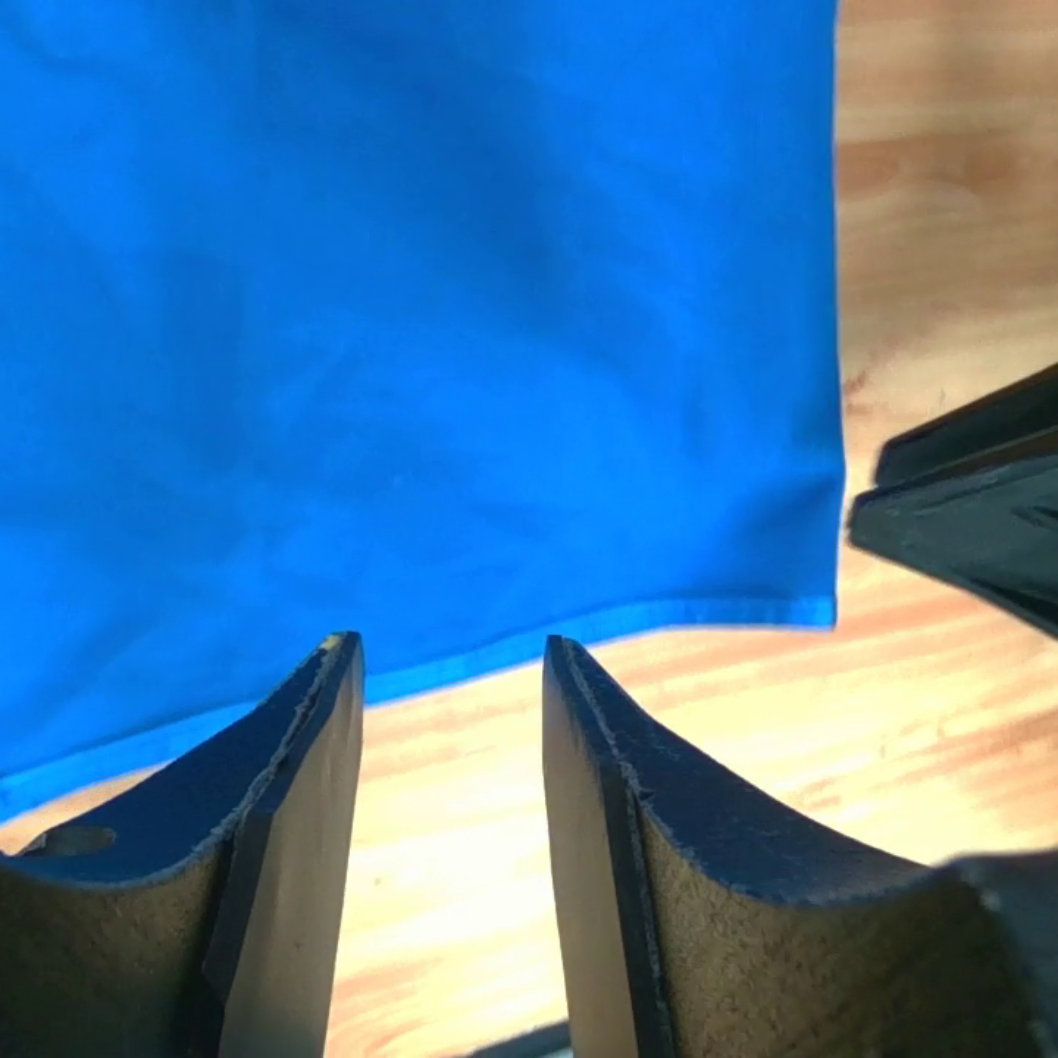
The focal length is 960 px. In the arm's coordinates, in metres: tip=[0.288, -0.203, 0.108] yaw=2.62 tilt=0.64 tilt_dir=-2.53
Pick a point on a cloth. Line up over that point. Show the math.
Cloth: pixel (284, 310)
Spot straight below the gripper: (334, 499)
Gap right in the picture ≈ -0.012 m
Gap up in the picture ≈ 0.046 m
Picture right, in the arm's axes = (cos(yaw), sin(yaw)) = (cos(2.62), sin(2.62)) = (-0.867, 0.498)
Picture up, in the arm's axes = (-sin(yaw), cos(yaw)) = (-0.498, -0.867)
Move = gap right * picture right + gap up * picture up = -0.012 * (-0.867, 0.498) + 0.046 * (-0.498, -0.867) = (-0.013, -0.046) m
New position = tip + move = (0.288, -0.203) + (-0.013, -0.046) = (0.275, -0.249) m
Distance to move = sqrt((-0.013)^2 + (-0.046)^2) = 0.048 m
Already lined up (within 0.02 m)? 0.048 >= 0.02, so no
